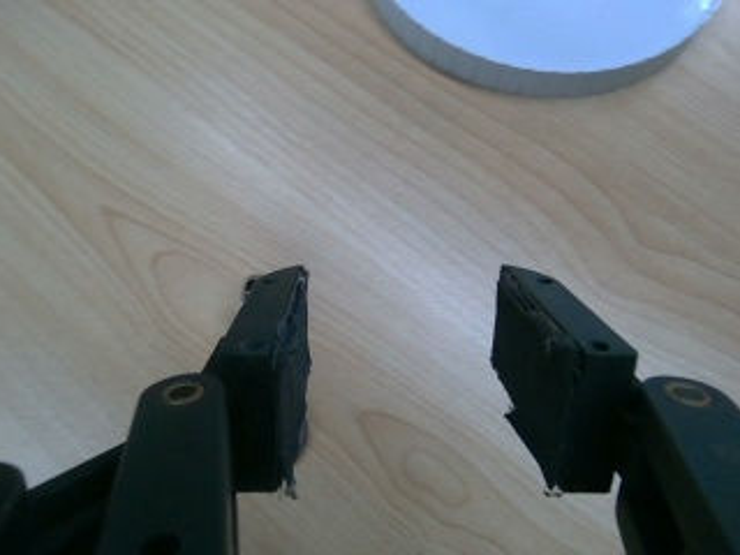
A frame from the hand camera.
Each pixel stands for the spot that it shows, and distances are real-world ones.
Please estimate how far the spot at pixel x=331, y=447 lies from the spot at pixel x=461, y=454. 1.8 in
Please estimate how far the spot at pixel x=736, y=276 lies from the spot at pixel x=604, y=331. 6.3 in
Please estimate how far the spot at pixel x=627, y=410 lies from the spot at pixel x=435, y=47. 7.3 in
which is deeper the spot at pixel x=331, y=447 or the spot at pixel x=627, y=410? the spot at pixel x=331, y=447
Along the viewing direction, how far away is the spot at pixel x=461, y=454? 6.8 in
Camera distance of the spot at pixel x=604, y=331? 3.0 in
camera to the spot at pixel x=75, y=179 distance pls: 8.0 in
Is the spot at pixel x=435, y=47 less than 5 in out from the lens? no
